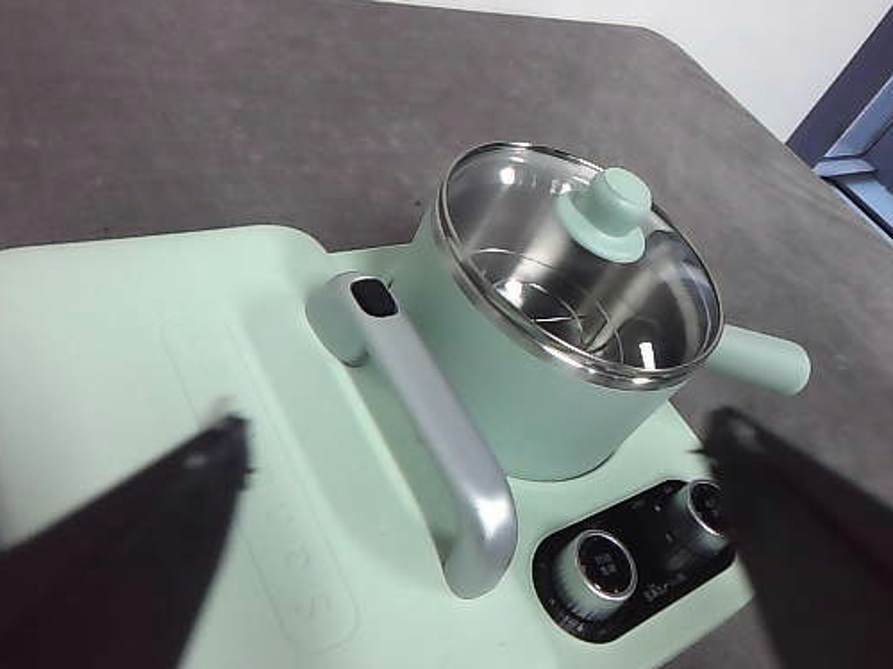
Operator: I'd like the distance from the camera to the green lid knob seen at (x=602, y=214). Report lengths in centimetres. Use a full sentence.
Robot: The depth of the green lid knob seen at (x=602, y=214) is 37.4cm.
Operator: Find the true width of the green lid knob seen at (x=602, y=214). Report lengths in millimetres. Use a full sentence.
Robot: Side to side, the width of the green lid knob seen at (x=602, y=214) is about 42mm.
